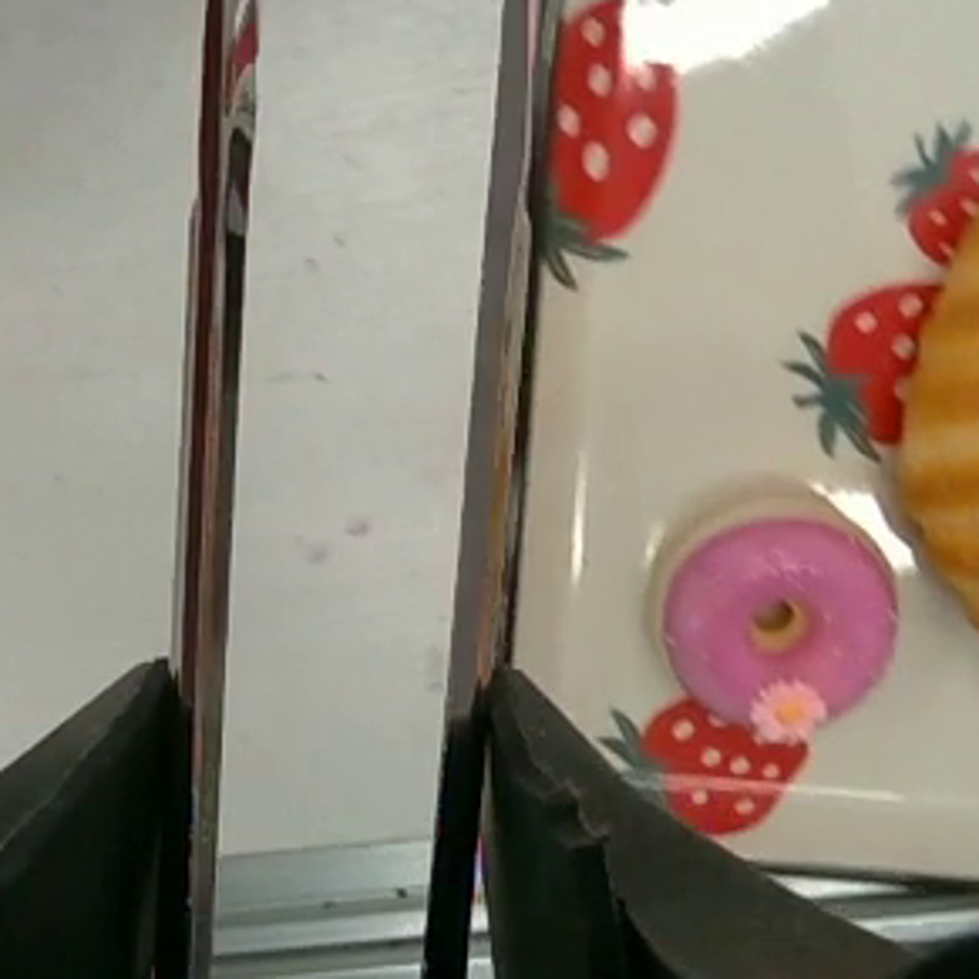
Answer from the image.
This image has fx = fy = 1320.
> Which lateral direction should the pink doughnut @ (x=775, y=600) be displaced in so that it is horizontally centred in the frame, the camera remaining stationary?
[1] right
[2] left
2
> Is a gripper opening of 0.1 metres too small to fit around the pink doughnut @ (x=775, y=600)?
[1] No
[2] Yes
1
